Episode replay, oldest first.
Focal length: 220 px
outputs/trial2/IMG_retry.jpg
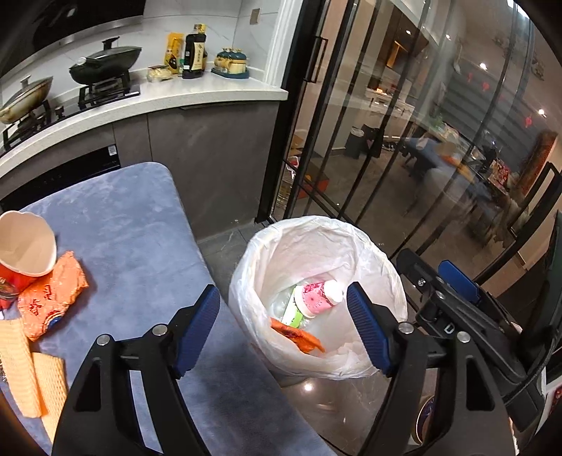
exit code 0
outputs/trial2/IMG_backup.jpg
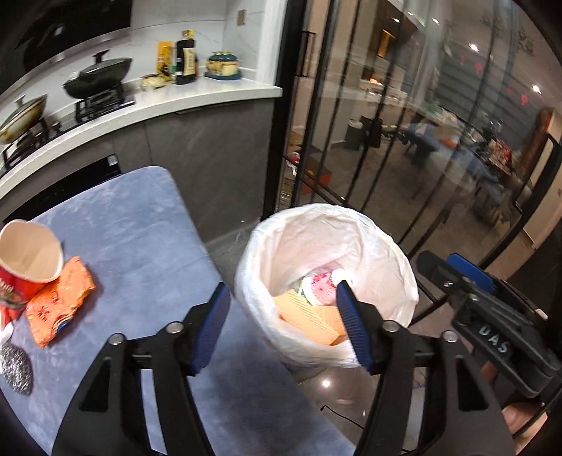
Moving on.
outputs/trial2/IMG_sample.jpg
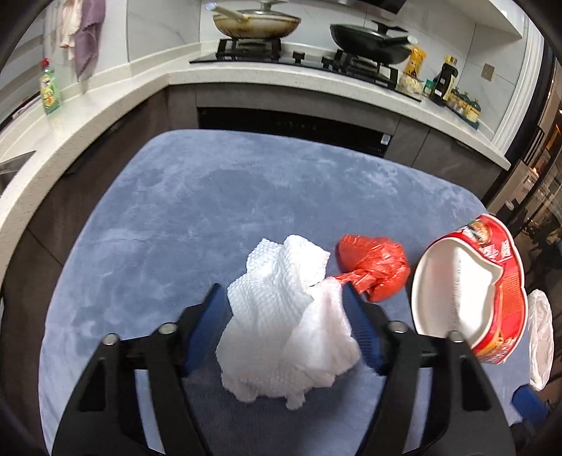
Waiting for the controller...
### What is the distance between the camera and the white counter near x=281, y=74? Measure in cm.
43.6 cm

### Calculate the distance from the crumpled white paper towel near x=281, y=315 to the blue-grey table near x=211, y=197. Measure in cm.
15.1 cm

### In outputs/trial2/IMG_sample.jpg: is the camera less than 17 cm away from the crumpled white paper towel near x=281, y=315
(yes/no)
Yes

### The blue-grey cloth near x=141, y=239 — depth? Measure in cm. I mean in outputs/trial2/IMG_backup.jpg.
25.9 cm

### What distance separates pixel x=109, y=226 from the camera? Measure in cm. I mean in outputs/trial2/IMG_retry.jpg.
25.1 cm

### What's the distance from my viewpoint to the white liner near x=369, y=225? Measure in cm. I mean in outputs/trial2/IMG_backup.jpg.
35.0 cm

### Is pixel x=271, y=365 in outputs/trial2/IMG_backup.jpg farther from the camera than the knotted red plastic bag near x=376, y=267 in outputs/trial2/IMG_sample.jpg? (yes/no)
Yes

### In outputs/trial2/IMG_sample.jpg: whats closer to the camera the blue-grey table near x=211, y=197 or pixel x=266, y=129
The blue-grey table near x=211, y=197

